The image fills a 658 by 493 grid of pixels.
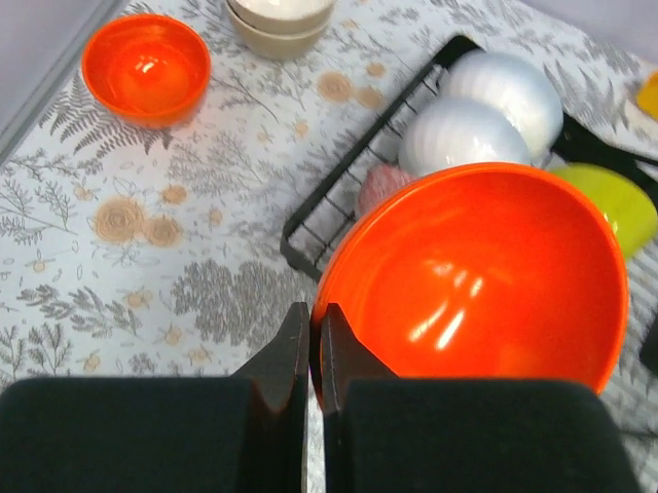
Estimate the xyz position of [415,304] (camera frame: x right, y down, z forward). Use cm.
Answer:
(3.4, 2.3, 17.1)

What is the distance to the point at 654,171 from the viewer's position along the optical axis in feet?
1.374

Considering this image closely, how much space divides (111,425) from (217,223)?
40.3 cm

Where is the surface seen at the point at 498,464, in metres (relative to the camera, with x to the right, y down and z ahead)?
(0.012, 0.015, 0.030)

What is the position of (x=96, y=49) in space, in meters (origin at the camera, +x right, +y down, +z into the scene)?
(-0.209, -0.176, 0.393)

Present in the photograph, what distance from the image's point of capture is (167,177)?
1.410ft

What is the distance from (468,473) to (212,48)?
52.6 centimetres

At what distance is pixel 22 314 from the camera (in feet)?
1.223

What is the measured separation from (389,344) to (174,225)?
306 mm

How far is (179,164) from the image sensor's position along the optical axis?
1.427ft

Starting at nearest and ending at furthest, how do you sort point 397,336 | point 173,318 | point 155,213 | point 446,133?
1. point 397,336
2. point 446,133
3. point 173,318
4. point 155,213

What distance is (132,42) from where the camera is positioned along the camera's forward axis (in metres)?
0.415

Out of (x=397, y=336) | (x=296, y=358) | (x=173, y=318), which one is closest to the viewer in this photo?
(x=296, y=358)

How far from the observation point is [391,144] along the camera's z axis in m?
0.477

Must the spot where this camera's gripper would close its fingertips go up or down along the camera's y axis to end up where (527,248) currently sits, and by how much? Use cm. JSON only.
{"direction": "up", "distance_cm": 2.0}

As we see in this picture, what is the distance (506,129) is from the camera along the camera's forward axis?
353 millimetres

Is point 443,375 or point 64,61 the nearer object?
point 443,375

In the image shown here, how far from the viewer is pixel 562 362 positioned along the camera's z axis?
0.167 m

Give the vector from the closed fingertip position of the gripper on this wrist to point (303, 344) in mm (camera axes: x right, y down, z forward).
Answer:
(-3, 3, -46)

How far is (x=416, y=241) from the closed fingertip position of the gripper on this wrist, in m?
0.044

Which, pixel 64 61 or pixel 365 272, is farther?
pixel 64 61

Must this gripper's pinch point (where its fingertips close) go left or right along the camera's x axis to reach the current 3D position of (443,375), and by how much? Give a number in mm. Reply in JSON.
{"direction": "right", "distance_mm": 48}

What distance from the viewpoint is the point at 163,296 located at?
39.5 cm

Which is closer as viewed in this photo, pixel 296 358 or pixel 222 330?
pixel 296 358

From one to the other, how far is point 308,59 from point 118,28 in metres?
0.195

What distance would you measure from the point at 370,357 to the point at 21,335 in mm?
387

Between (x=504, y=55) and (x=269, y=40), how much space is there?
21.8 centimetres
